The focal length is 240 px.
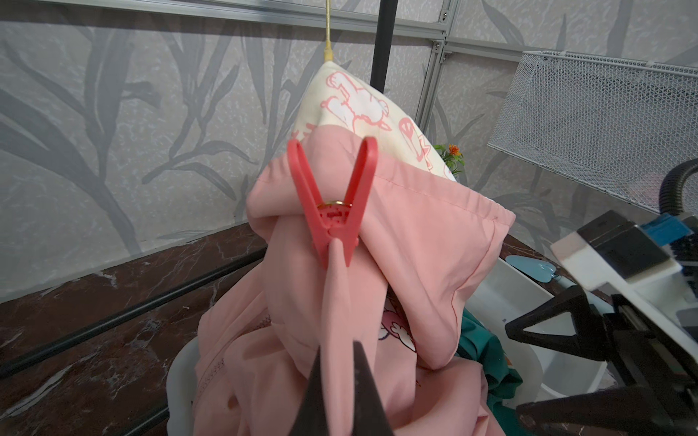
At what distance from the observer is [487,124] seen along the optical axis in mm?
670

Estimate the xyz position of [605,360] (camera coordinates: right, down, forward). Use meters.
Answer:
(0.242, 0.126, 0.228)

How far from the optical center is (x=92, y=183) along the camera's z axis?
0.411 metres

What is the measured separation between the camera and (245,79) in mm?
472

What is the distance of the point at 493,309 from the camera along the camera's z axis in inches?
18.08

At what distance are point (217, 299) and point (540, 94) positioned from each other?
0.743 meters

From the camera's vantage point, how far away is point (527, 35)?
0.554m

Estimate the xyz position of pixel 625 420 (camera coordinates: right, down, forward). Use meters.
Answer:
(0.161, 0.111, 0.141)

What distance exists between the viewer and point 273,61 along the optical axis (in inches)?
19.10

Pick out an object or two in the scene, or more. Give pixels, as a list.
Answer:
- red clothespin (332,211)
- pink jacket (396,233)

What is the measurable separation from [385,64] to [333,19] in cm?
23.0

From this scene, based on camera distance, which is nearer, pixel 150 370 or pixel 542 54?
pixel 150 370

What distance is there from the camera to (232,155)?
527 mm

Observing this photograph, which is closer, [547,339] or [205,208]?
[547,339]

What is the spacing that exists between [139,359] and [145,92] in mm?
383

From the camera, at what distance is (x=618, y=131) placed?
452 millimetres

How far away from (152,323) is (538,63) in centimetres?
84.6

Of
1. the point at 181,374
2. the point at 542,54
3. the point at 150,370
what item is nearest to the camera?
the point at 181,374
